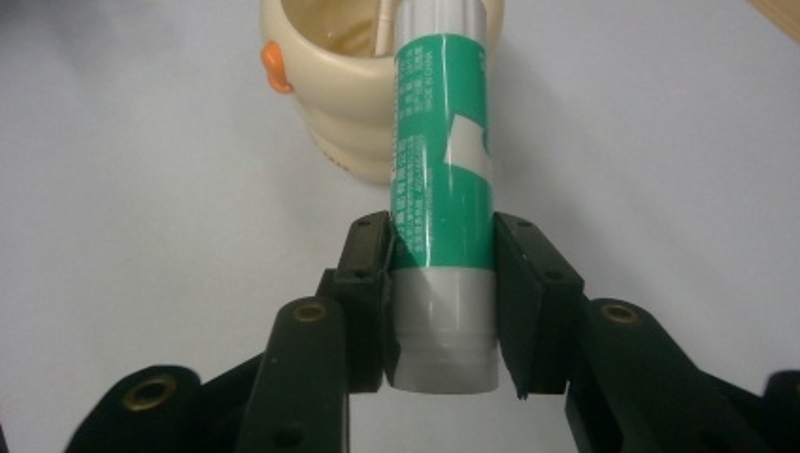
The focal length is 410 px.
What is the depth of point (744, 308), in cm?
20.8
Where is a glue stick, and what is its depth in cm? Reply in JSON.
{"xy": [442, 261], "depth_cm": 8.9}
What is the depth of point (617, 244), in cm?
22.1
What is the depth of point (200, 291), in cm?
23.0
